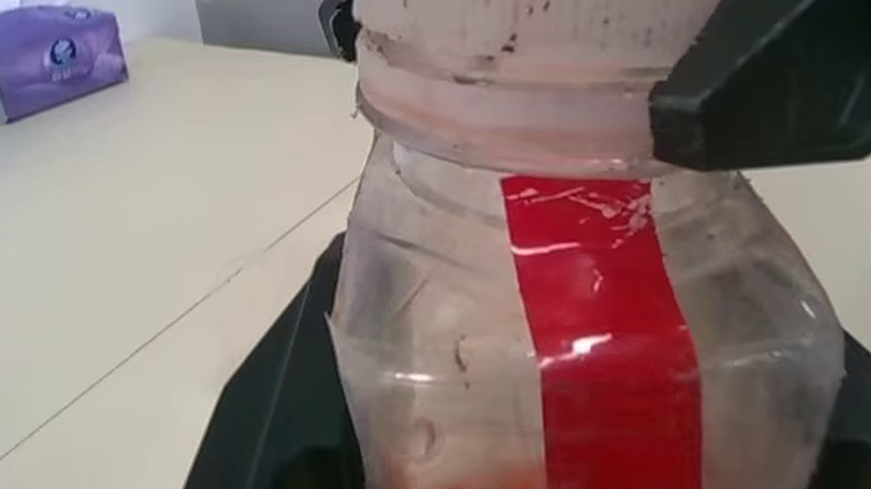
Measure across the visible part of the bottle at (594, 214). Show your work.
Actual size ≈ 4.1 cm
Edges: (351, 214), (769, 214)
Size in pixels = 769 - 351 = 418 px
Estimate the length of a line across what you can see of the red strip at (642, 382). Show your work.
Actual size ≈ 1.2 cm
Edges: (542, 395), (697, 375)
Size in pixels = sqrt((697 - 542)^2 + (395 - 375)^2) = 156 px
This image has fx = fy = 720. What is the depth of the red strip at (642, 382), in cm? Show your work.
Distance from the camera = focal length * actual size / size in pixels = 720 * 1.2 / 156 = 5.5 cm
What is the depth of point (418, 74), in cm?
6.2
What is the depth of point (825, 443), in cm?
6.0
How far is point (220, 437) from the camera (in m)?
0.06
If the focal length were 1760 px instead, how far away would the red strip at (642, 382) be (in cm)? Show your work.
Distance from the camera = focal length * actual size / size in pixels = 1760 * 1.2 / 156 = 13.5 cm
